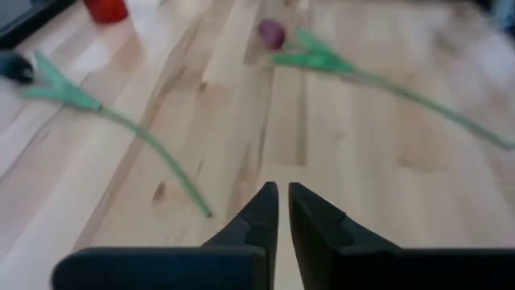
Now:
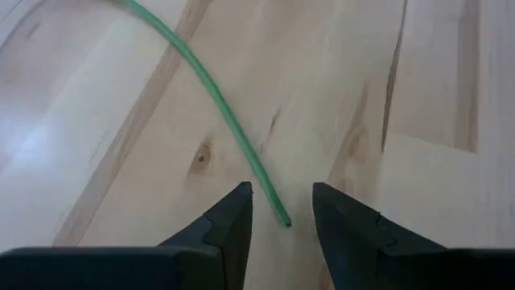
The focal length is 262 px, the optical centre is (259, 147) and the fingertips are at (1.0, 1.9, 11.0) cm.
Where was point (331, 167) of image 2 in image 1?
[232, 185]
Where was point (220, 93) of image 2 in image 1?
[168, 156]
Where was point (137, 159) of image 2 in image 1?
[120, 199]
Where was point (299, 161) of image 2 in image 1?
[215, 185]
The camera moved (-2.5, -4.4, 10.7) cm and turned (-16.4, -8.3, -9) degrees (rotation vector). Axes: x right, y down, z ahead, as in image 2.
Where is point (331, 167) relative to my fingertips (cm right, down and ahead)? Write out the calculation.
In image 1: (232, 185)
Lens distortion: small
With the camera's turn undone = (232, 185) rotated by (16.4, 8.3, 9) degrees = (270, 108)
Disparity in x = 270 - 331 = -61 px
Pixels from centre = 270 - 259 = 11 px
Depth = (focal length * move right - pixels from centre * move ahead) / disparity = (262 * (-2.5) - 11 * 10.7) / (-61) = (-655 - 117.7) / (-61) = -772.7 / (-61) = 12.7 cm
Right of the camera = (x - centre x) * depth / focal length = (331 - 259) * 12.7 / 262 = 3.5 cm
Down from the camera = (y - centre y) * depth / focal length = (167 - 147) * 12.7 / 262 = 1.0 cm
Offset = (right, down, depth) - fingertips = (3.5, 1.0, 12.7) - (1.0, 1.9, 11.0) = (2.5, -0.9, 1.7) cm
Would closing now pinch that exact spot? no
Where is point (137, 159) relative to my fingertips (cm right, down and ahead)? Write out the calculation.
In image 1: (120, 199)
Lens distortion: small
With the camera's turn undone = (120, 199) rotated by (16.4, 8.3, 9) degrees = (166, 105)
Disparity in y = 105 - 159 = -54 px
Pixels from centre = 105 - 147 = -42 px
Depth = (focal length * move down - pixels from centre * move ahead) / disparity = (262 * (-4.4) - (-42) * 10.7) / (-54) = (-1152.8 - (-449.4)) / (-54) = -703.4 / (-54) = 13.0 cm
Right of the camera = (x - centre x) * depth / focal length = (137 - 259) * 13.0 / 262 = -6.1 cm
Down from the camera = (y - centre y) * depth / focal length = (159 - 147) * 13.0 / 262 = 0.6 cm
Offset = (right, down, depth) - fingertips = (-6.1, 0.6, 13.0) - (1.0, 1.9, 11.0) = (-7.1, -1.3, 2.0) cm
Would closing now pinch that exact spot? no
